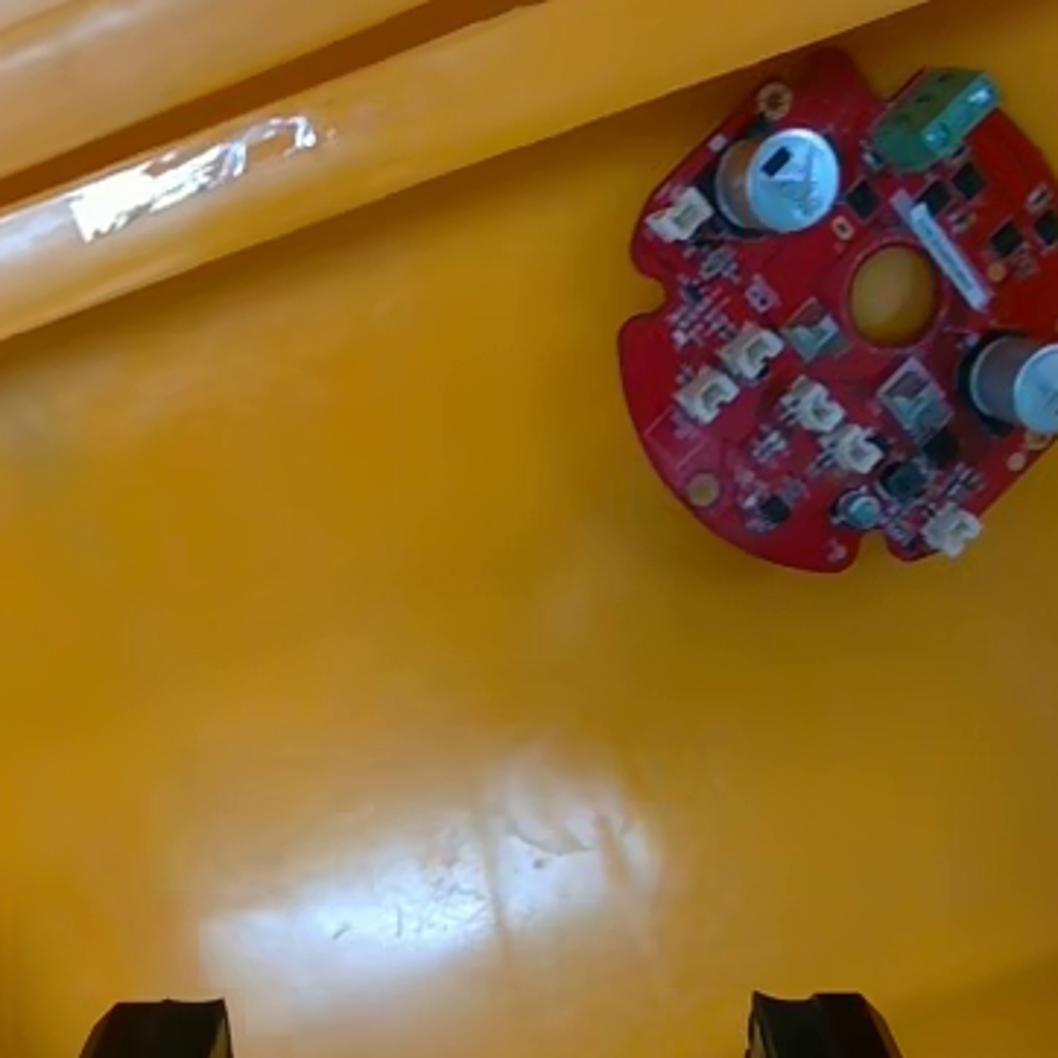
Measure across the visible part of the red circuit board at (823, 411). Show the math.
Real span ≈ 7.4 cm
Edges: (786, 565), (882, 168)
Span in pixels = √((882 - 786)² + (565 - 168)²) = 408 px
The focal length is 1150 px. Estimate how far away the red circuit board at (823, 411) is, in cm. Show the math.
Distance = focal length · real span / span in pixels = 1150 · 7.4 / 408 = 20.9 cm
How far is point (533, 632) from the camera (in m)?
0.237
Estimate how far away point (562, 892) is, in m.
0.261
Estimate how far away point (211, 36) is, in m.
0.135
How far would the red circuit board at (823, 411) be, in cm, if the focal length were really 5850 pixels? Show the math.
Distance = focal length · real span / span in pixels = 5850 · 7.4 / 408 = 106.1 cm
